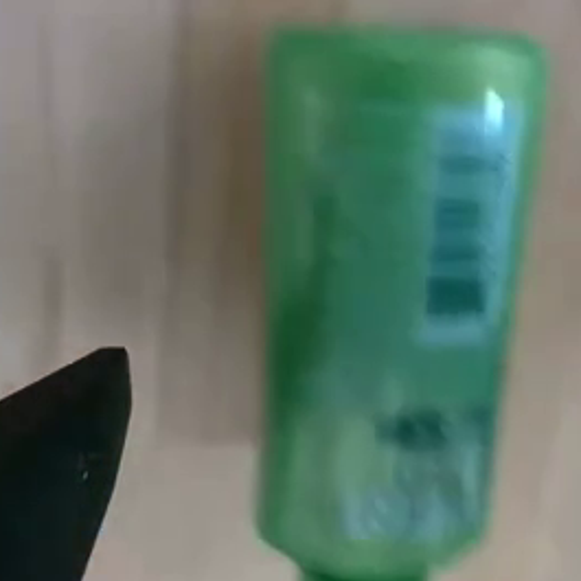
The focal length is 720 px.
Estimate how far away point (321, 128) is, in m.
0.09
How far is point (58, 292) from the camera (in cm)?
11.8
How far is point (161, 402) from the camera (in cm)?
12.4
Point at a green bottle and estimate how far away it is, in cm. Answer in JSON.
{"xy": [402, 106], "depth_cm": 8.5}
